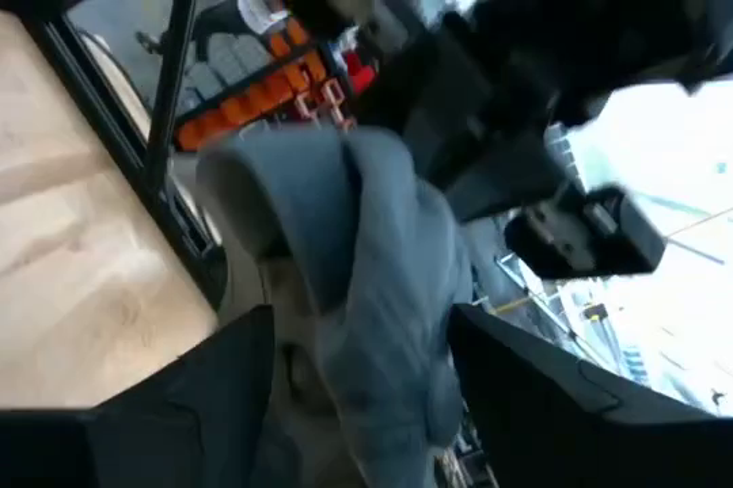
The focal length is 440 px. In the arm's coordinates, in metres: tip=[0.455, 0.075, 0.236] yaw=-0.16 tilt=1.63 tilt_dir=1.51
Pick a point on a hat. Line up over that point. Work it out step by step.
Hat: at (354, 319)
Going straight down, the gripper lands at: (358, 322)
Offset right in the picture ≈ -0.007 m
Offset up in the picture ≈ -0.013 m
Picture right, in the arm's axes = (cos(yaw), sin(yaw)) = (cos(-0.16), sin(-0.16)) = (0.987, -0.159)
Picture up, in the arm's axes = (-sin(yaw), cos(yaw)) = (0.159, 0.987)
Move = offset right × picture right + offset up × picture up = -0.007 × (0.987, -0.159) + (-0.013) × (0.159, 0.987) = (-0.009, -0.012) m
Target = tip + move = (0.455, 0.075) + (-0.009, -0.012) = (0.446, 0.063) m
Distance to move = √((-0.009)² + (-0.012)²) = 0.015 m
Lined up before moving (within 0.02 m)? 0.015 < 0.02, so yes
